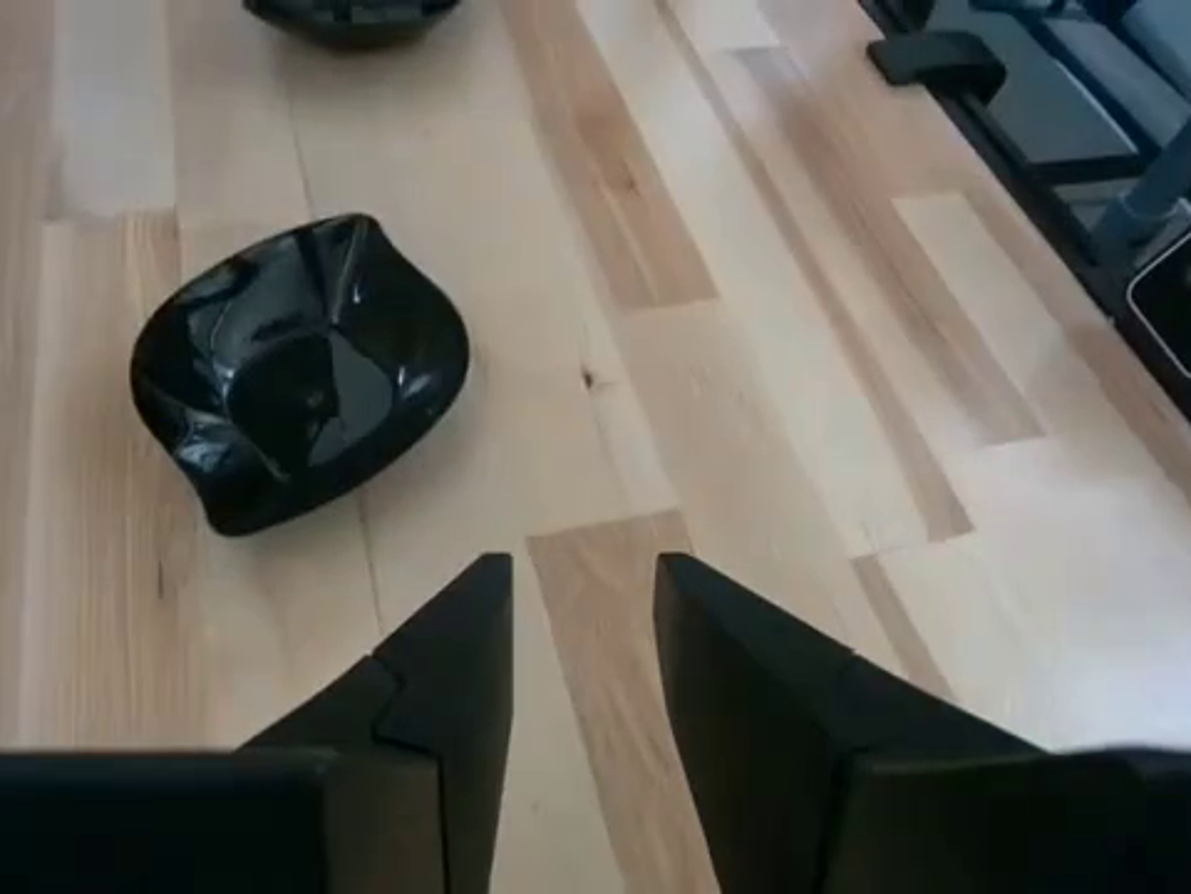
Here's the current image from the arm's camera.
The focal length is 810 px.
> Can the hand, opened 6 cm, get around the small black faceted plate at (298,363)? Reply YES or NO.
NO
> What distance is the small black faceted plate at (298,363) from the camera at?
The small black faceted plate at (298,363) sits about 22.4 cm away.
